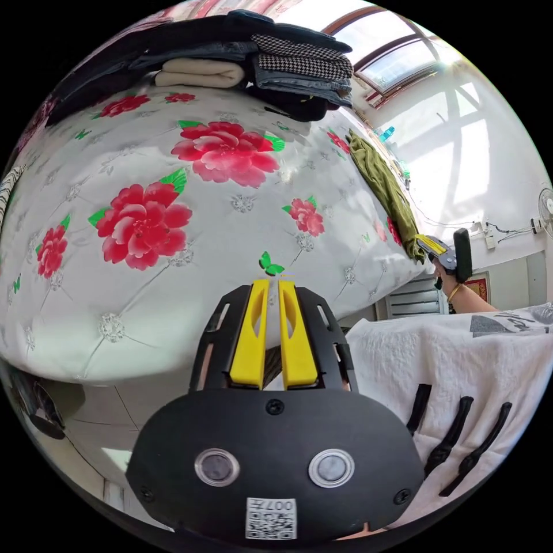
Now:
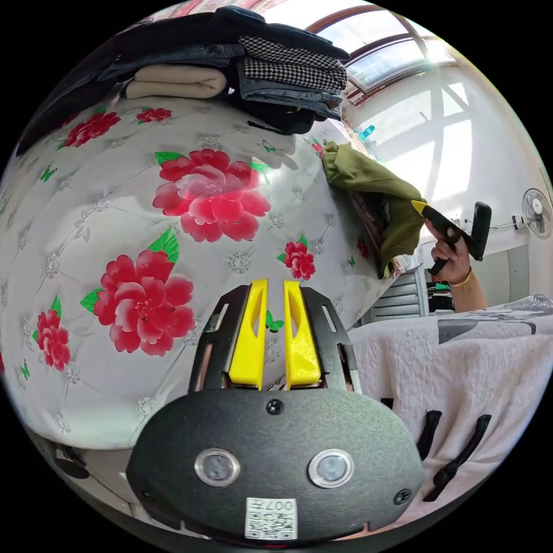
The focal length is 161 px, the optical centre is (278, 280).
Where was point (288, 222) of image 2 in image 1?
[296, 182]
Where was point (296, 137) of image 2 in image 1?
[312, 124]
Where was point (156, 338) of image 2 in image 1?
[143, 253]
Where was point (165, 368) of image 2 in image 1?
[142, 283]
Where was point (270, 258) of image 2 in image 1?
[275, 207]
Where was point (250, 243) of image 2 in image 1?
[255, 190]
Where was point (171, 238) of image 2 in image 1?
[181, 175]
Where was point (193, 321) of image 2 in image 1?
[184, 244]
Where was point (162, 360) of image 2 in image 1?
[141, 275]
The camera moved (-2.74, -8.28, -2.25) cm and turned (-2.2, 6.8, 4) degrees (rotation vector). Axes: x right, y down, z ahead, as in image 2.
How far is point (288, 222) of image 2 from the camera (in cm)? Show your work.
Same point in image 1: (296, 182)
Lens distortion: too large to triangulate
Depth by eye ≈ 27.7 cm
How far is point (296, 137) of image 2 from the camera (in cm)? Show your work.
Same point in image 1: (312, 124)
Lens distortion: too large to triangulate
Depth by eye ≈ 38.7 cm
